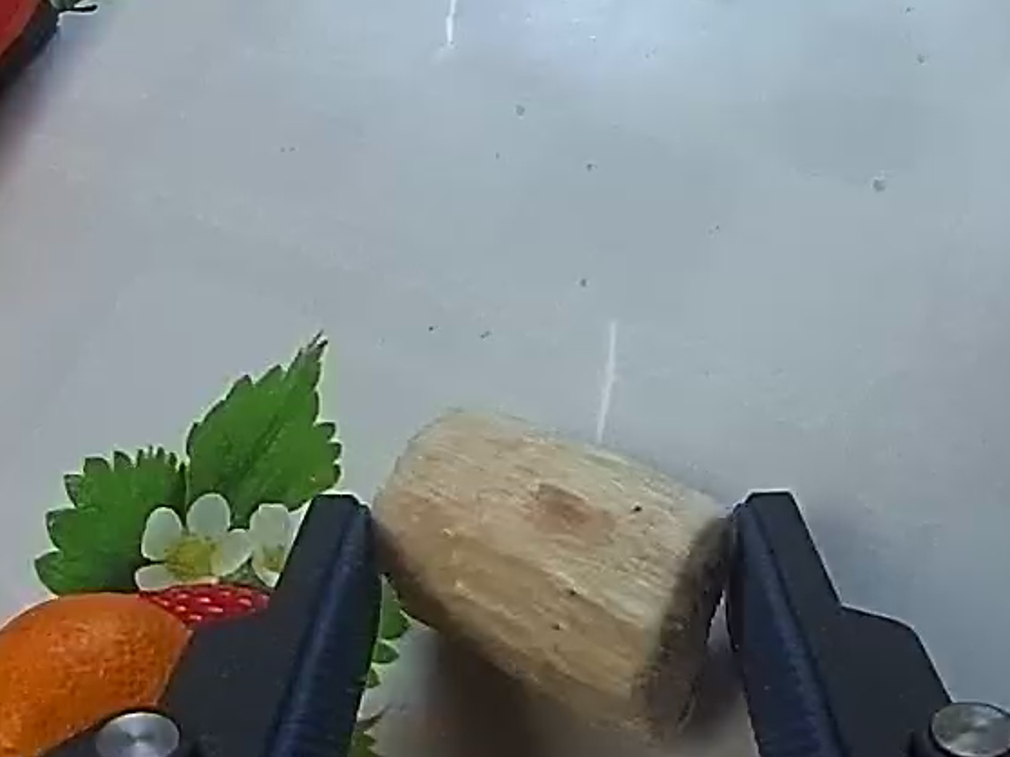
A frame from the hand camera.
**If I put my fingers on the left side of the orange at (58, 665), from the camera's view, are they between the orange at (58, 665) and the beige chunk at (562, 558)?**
no

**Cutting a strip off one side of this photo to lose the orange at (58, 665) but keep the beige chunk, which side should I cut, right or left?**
left

